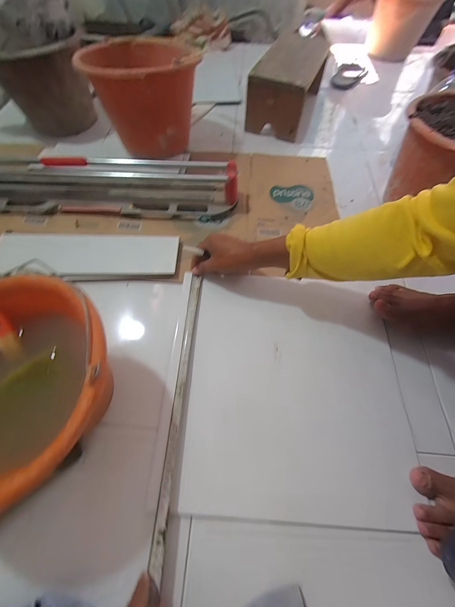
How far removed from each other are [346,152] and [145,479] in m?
0.998

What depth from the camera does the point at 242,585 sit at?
309 mm

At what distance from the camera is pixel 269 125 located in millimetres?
773

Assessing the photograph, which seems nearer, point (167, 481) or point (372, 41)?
point (167, 481)

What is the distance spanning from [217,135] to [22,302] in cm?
76.6

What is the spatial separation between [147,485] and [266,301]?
0.363 m

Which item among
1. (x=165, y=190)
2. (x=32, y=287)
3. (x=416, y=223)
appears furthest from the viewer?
(x=165, y=190)

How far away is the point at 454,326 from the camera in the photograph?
1.414 feet

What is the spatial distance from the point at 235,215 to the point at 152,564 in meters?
0.636

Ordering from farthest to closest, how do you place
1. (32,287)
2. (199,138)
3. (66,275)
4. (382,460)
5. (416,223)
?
(199,138), (66,275), (382,460), (32,287), (416,223)

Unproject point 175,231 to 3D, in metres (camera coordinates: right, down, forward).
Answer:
(-0.123, -0.173, 0.582)

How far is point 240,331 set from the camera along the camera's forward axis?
483 mm

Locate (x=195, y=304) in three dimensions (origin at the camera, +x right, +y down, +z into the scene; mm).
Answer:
(-64, 1, 485)

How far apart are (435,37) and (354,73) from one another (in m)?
0.957

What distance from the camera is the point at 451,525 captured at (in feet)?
1.030

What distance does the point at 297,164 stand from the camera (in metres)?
0.722

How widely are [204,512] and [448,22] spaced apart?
2.558 m

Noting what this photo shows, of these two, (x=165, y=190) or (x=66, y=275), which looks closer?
(x=66, y=275)

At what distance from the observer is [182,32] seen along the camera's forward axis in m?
1.092

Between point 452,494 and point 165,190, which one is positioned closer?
point 452,494

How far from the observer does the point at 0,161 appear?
0.579m

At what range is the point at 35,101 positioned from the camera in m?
0.706

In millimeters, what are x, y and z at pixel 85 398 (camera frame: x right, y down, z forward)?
(-151, 101, 259)
